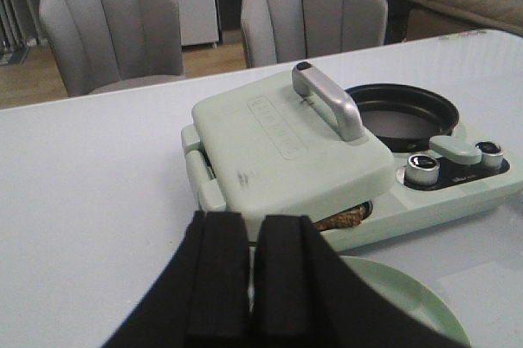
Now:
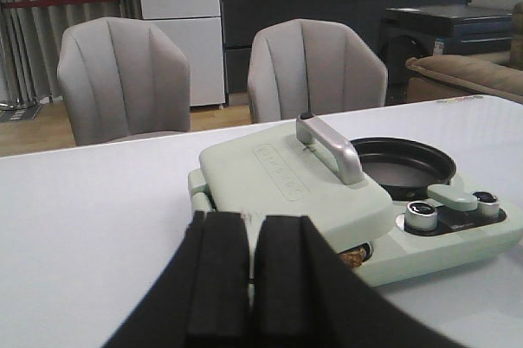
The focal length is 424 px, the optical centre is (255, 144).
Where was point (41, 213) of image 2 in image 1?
[33, 171]
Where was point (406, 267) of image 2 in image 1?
[406, 223]
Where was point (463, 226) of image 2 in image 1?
[465, 178]
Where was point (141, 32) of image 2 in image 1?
out of view
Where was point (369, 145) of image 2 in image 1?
[369, 92]
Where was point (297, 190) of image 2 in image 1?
[294, 149]
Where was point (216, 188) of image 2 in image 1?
[211, 146]
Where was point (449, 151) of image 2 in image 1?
[451, 95]
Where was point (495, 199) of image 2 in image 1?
[499, 149]
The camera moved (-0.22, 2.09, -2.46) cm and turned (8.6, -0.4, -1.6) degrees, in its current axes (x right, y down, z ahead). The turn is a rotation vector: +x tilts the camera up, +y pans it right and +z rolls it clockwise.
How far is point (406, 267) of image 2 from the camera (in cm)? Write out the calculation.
In image 1: (406, 223)
Lens distortion: small
Without the rotation = (406, 223) rotated by (-8.6, 0.4, 1.6) degrees = (412, 296)
Parallax in y = 296 - 267 = 29 px
Pixels from centre = 296 - 144 = 152 px
Depth = (focal length · move down - pixels from centre · move ahead) / parallax = (424 · 2.09 - 152 · (-2.46)) / 29 = (886.16 - (-373.92)) / 29 = 1260.08 / 29 = 43.5 cm
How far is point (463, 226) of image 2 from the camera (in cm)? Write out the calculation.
In image 1: (465, 178)
Lens distortion: small
Without the rotation = (465, 178) rotated by (-8.6, 0.4, 1.6) degrees = (472, 250)
Parallax in y = 250 - 226 = 24 px
Pixels from centre = 250 - 144 = 106 px
Depth = (focal length · move down - pixels from centre · move ahead) / parallax = (424 · 2.09 - 106 · (-2.46)) / 24 = (886.16 - (-260.76)) / 24 = 1146.92 / 24 = 47.8 cm
